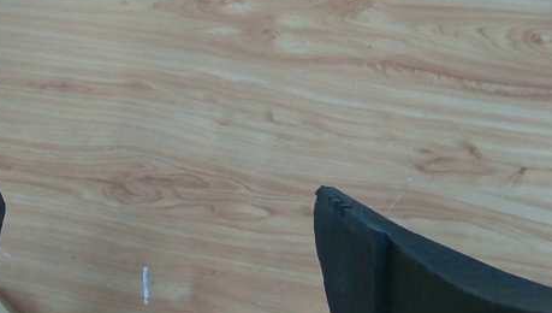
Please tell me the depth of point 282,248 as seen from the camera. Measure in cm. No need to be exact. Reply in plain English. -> The distance between the lens and point 282,248 is 40 centimetres.
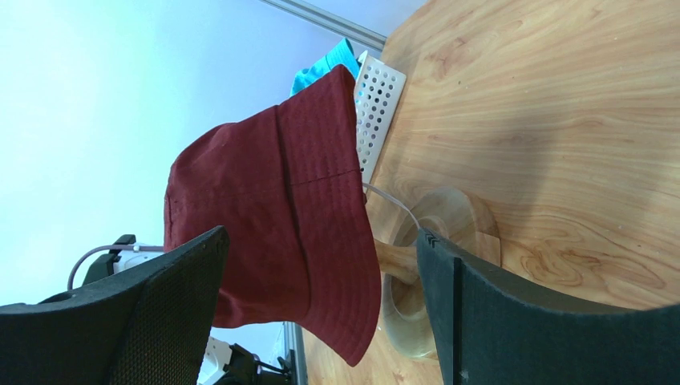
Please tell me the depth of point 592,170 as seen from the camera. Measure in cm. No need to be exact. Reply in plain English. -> The distance between the lens and point 592,170 is 20 centimetres.
